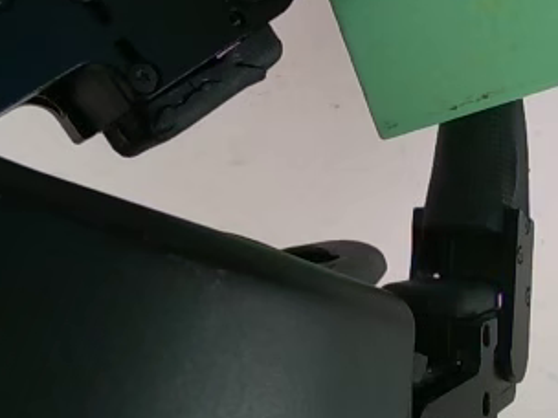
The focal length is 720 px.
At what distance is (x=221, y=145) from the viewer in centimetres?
38.6

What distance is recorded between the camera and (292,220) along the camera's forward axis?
430 millimetres

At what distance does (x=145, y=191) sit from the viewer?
407mm

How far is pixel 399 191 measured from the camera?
1.364 ft

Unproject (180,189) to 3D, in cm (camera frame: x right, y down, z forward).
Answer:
(-5.3, -1.1, 40.7)

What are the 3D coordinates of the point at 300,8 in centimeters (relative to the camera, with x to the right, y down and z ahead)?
(1.0, -9.4, 33.0)

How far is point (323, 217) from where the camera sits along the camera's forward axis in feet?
1.405

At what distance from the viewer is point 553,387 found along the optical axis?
569 millimetres

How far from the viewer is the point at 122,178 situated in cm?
39.9

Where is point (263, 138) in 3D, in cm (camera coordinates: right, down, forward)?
(-0.8, -3.8, 38.4)

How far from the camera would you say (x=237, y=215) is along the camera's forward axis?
0.423 meters

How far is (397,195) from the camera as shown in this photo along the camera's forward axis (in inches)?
16.46
